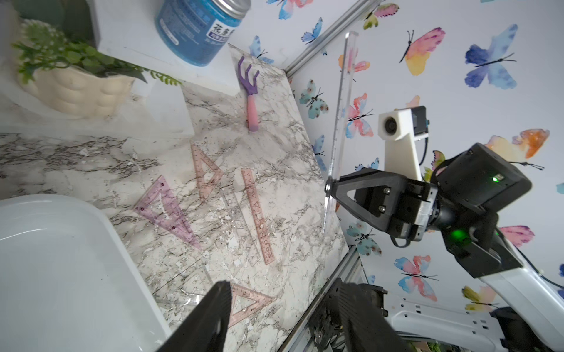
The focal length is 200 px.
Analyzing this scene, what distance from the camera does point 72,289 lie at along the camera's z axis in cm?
21.4

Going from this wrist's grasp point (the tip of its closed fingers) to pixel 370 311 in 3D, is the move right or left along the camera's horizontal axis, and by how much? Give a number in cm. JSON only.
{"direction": "right", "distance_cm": 3.2}

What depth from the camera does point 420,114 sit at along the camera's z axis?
0.704ft

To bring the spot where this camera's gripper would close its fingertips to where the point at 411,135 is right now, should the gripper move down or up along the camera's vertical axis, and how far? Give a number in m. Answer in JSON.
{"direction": "up", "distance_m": 0.095}

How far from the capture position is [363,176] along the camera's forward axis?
0.729 feet

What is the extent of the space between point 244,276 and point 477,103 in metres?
0.744

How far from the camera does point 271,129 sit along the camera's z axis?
1.983 feet

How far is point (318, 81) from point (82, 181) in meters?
0.779

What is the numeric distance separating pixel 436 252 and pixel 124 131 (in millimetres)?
857

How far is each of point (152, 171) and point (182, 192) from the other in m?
0.054

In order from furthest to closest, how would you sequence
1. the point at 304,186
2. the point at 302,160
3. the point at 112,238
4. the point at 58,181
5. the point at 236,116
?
the point at 302,160
the point at 304,186
the point at 236,116
the point at 58,181
the point at 112,238

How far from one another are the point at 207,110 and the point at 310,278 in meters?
0.470

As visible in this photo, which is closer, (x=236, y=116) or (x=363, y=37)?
(x=236, y=116)

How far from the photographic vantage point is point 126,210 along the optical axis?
274 millimetres

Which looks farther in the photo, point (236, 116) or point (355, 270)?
point (355, 270)

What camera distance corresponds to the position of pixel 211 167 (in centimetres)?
39.9

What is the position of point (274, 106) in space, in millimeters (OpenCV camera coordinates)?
(-33, -231, 663)

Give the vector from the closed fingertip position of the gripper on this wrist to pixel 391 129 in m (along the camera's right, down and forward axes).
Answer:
(0.123, -0.104, 0.132)

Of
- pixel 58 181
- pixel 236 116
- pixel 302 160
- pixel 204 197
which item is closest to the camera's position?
pixel 58 181

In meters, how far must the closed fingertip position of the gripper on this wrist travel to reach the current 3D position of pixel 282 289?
0.392

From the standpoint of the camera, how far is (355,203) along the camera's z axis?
0.215 metres

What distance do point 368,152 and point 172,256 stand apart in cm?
67.9

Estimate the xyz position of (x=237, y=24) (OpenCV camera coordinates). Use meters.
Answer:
(-0.049, -0.153, 0.208)

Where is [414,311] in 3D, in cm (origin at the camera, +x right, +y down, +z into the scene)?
(27.2, 25.7, 41.1)

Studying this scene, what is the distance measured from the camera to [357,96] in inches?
28.74

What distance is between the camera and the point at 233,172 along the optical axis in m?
0.440
